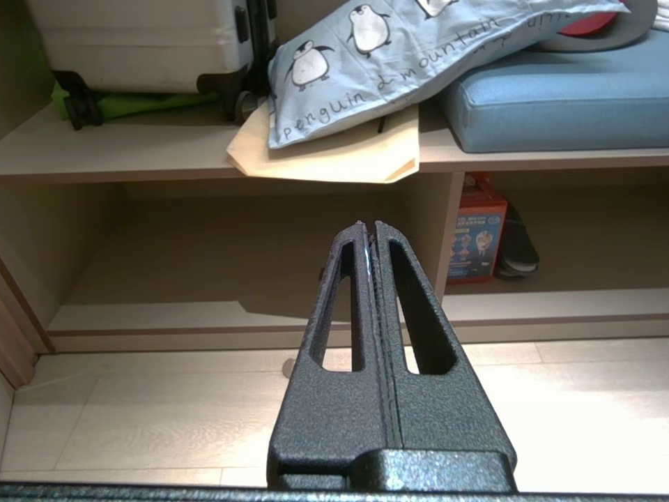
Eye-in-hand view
Prompt: Camera distance of the floor at pixel 578,404? (in cm) A rough figure will do.
Response: 84 cm

Prompt: Which has the larger depth value, the surface at 483,118 or the surface at 299,238?
Response: The surface at 299,238

Prompt: How far away from the viewer does the surface at 474,168 sit? (in cm) A rough figure will do.
Response: 70 cm

Prompt: In terms of distance to the camera, which is greater: the surface at 660,63 or the surface at 569,232?
Response: The surface at 569,232

Prompt: What's the 3D distance the floor at pixel 578,404 to the surface at 569,232? (in cm) A rough figure will do.
Response: 44 cm

Prompt: Find the depth of the surface at 433,56. (in cm) A rough figure will do.
Response: 70 cm

